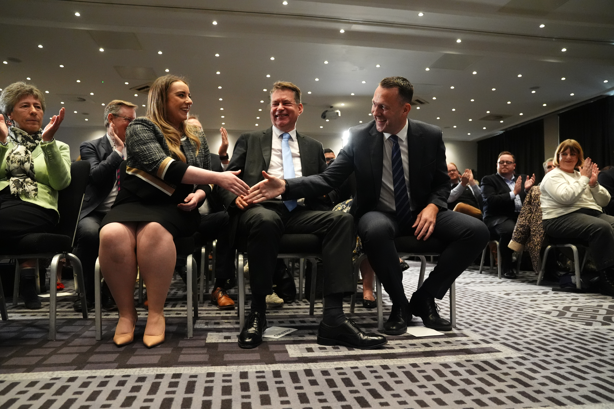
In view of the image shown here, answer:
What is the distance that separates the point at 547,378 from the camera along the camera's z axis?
128cm

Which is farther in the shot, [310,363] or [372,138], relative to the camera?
[372,138]

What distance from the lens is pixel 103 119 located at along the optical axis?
11727mm

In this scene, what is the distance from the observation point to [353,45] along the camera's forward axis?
271 inches

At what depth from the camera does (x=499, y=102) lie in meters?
10.3

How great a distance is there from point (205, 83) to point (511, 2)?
20.4 feet

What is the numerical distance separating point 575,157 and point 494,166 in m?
11.7

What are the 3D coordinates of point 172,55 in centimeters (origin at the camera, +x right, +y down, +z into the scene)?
(-253, -281, 737)

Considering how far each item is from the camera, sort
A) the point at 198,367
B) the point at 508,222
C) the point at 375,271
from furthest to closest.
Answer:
1. the point at 508,222
2. the point at 375,271
3. the point at 198,367

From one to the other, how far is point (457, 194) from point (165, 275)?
3779 mm

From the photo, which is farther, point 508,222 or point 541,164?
point 541,164

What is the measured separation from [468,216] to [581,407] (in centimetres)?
99

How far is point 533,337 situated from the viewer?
1759mm

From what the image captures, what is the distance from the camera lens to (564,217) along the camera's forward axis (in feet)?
10.5

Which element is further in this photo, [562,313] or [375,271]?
[562,313]

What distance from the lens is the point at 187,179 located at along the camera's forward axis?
1.69 metres

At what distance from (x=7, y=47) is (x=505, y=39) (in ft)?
29.0

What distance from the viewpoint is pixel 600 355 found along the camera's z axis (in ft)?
4.97

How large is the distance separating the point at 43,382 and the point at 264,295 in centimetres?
82

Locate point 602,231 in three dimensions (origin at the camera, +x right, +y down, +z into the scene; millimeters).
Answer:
(2219, 203, 2934)

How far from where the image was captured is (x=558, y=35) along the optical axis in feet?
22.1

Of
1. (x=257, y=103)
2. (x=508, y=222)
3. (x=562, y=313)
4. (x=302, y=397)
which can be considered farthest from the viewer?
(x=257, y=103)

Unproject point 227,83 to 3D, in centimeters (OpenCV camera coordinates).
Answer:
(-183, -278, 895)
